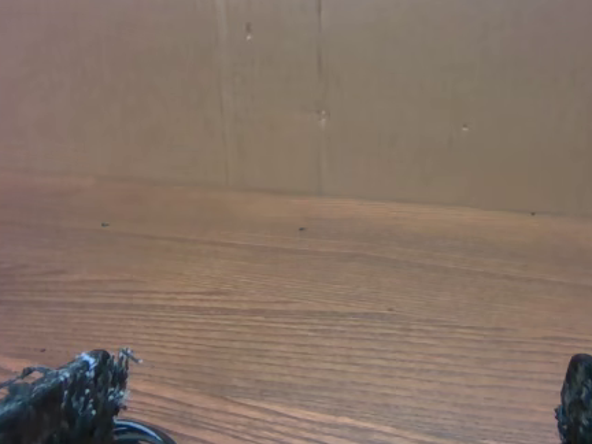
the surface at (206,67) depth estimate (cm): 63.5
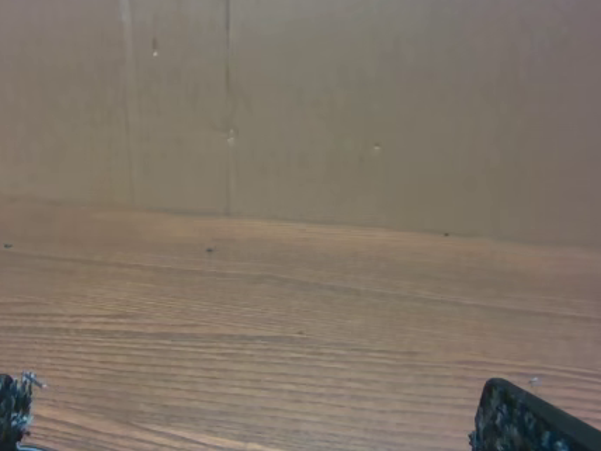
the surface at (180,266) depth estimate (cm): 51.4
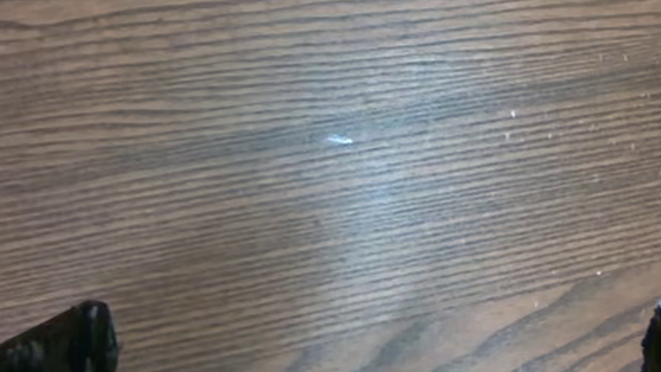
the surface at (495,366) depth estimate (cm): 23.0
